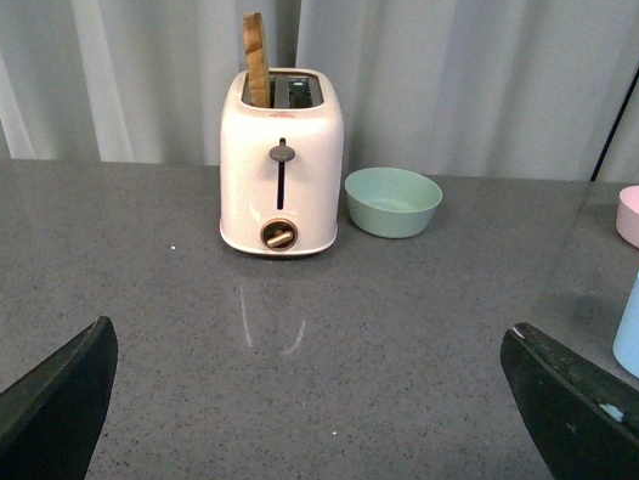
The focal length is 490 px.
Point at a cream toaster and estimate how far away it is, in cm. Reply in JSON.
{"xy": [282, 150], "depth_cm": 45.3}
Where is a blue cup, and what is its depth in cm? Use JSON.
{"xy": [633, 337], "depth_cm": 40.7}
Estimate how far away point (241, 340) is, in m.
0.44
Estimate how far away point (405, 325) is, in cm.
46.2
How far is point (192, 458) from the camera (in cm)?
34.1
